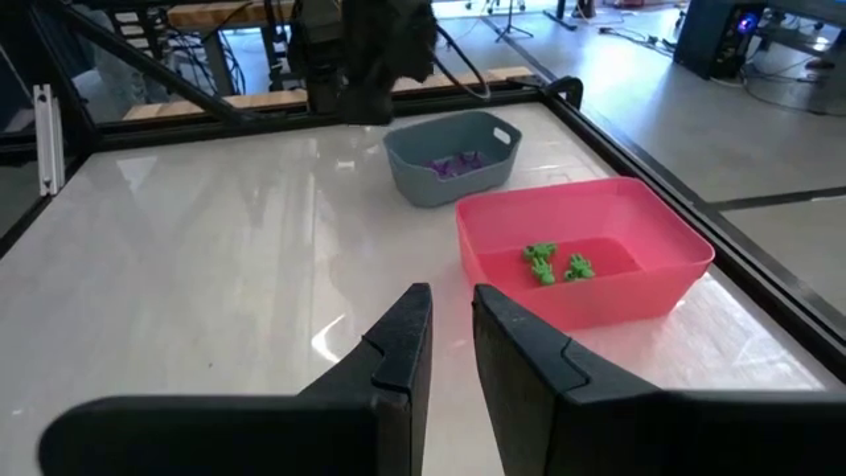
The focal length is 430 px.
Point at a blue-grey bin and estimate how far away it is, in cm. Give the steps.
Position in the image: (473, 131)
Edge pixels: (392, 174), (520, 140)
Span in pixels = sqrt((520 - 392)^2 + (174 - 140)^2) = 132 px
Physical span: about 16.5 cm
Depth = focal length * physical span / span in pixels = 430 * 16.5 / 132 = 53.8 cm
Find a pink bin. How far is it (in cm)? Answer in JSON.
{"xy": [606, 220], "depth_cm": 43.3}
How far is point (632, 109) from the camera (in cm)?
289.4
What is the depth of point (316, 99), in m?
0.676
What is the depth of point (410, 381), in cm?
6.2
